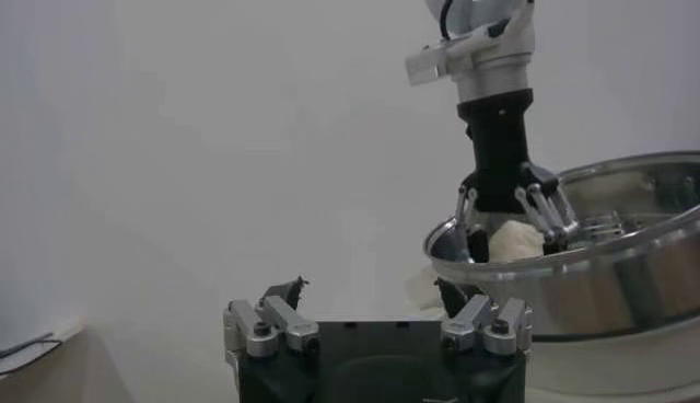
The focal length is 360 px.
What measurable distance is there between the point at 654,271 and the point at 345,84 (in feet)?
1.76

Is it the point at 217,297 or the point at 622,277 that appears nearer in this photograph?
the point at 622,277

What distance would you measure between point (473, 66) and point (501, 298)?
206 mm

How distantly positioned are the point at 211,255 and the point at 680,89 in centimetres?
97.7

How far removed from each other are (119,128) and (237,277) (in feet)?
1.12

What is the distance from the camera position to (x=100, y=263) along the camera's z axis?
0.66 m

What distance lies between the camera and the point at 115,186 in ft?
2.13

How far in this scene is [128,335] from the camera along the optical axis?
684 millimetres

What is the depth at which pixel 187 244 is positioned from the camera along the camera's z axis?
67.4 cm

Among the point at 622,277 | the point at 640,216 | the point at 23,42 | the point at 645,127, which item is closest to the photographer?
the point at 622,277

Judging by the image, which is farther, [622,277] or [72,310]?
[72,310]

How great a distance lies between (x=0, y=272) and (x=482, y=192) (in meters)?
0.83

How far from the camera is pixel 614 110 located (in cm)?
70.3

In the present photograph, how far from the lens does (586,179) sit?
18.32 inches

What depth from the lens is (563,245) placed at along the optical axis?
0.30 m

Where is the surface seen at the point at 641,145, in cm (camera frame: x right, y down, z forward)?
(58.1, -11.6, 71.4)

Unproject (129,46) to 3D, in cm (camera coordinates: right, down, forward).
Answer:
(-39.1, -27.5, 62.7)

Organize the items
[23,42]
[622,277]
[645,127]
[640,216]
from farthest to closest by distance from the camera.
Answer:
[645,127], [23,42], [640,216], [622,277]

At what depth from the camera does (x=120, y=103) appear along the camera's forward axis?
0.64 m

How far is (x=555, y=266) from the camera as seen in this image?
0.29 metres

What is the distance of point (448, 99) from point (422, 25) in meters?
0.14

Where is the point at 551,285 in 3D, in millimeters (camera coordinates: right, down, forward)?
(164, 67, 293)

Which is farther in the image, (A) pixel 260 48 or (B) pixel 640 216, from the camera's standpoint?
(A) pixel 260 48
